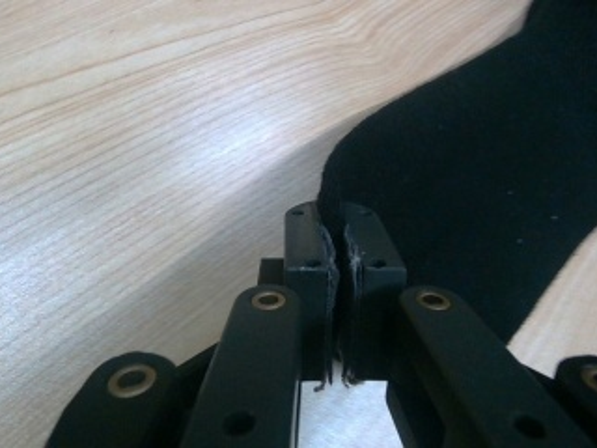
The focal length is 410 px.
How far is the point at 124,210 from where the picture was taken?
115 mm

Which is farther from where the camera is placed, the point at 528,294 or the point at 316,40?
the point at 316,40

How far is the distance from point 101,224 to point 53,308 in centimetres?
2.5

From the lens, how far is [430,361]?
0.061 metres

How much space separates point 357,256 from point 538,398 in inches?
1.54

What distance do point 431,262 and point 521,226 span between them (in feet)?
0.154

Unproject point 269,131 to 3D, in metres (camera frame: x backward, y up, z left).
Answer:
(-0.139, 0.032, 0.010)

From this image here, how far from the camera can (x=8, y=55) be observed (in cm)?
12.1

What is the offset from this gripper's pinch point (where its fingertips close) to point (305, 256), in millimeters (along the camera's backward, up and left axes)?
(31, 1, 6)

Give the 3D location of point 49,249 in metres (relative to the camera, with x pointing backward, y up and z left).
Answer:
(-0.105, -0.007, 0.066)

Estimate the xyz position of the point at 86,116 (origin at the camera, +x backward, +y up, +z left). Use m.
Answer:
(-0.121, 0.033, 0.065)

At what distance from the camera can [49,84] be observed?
0.399 ft

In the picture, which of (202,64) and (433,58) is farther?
(433,58)

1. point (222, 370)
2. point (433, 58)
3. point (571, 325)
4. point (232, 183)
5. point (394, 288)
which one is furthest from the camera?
point (433, 58)

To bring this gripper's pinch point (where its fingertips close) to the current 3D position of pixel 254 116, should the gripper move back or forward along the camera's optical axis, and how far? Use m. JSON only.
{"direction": "forward", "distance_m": 0.026}

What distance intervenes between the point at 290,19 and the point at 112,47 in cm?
6.9

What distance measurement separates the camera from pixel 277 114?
5.61 inches

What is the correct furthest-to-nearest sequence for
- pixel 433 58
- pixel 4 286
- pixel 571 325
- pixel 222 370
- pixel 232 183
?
pixel 433 58 → pixel 571 325 → pixel 232 183 → pixel 4 286 → pixel 222 370

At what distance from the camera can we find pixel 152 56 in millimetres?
136

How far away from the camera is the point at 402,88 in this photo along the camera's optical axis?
0.165 meters

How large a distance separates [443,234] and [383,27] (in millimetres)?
98

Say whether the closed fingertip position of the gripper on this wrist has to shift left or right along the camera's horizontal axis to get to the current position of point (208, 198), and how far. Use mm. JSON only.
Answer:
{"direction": "left", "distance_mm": 35}

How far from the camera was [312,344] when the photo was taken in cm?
8.0

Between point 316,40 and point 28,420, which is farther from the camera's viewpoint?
point 316,40

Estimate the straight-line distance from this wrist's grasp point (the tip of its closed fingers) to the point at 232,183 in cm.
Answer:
3.7

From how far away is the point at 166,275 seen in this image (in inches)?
4.41

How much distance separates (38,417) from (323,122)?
0.121 m
